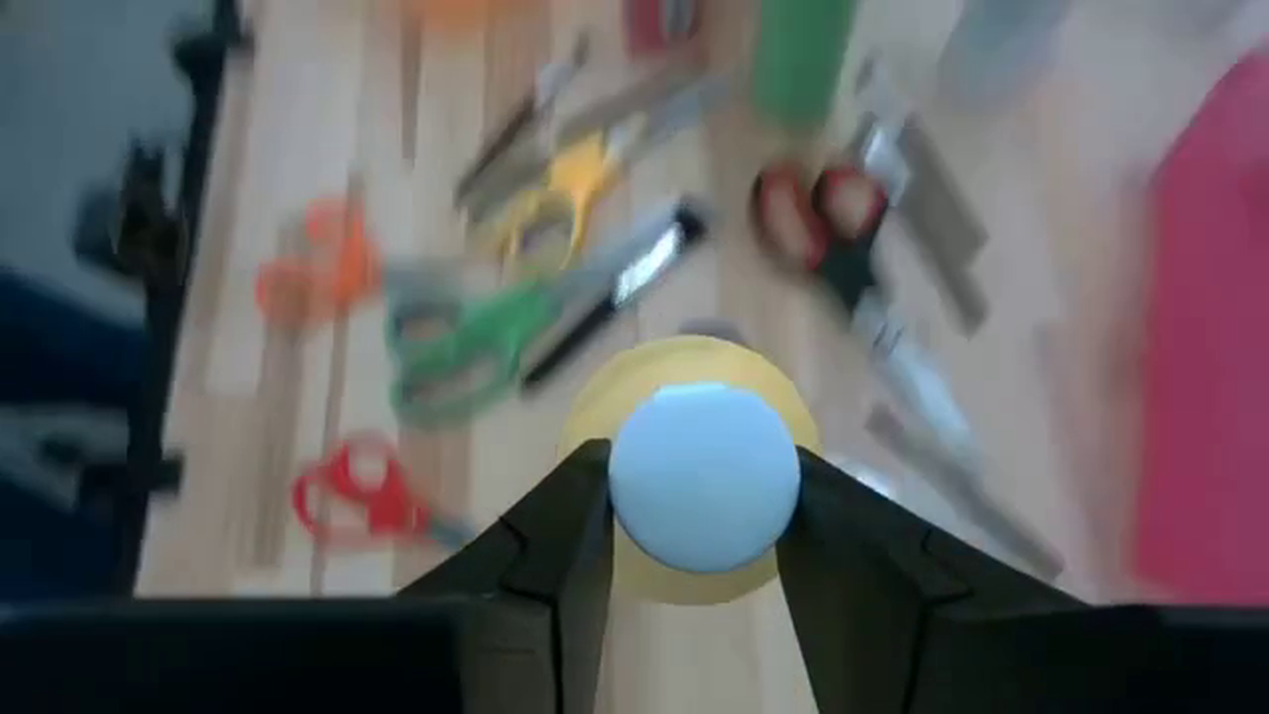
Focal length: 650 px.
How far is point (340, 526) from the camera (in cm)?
33.4
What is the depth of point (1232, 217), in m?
0.33
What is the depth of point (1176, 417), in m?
0.28
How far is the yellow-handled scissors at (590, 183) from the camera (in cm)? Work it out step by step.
Real size ≈ 16.8 cm
Opposite edges: (504, 264), (703, 79)
Size in the image = √((703 - 504)² + (264 - 79)²) = 272 px
Distance = focal length × real size / size in the image = 650 × 16.8 / 272 = 40.1 cm
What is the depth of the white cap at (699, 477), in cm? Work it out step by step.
Real size ≈ 2.6 cm
Opposite edges: (609, 477), (800, 477)
Size in the image = 800 - 609 = 191 px
Distance = focal length × real size / size in the image = 650 × 2.6 / 191 = 8.8 cm
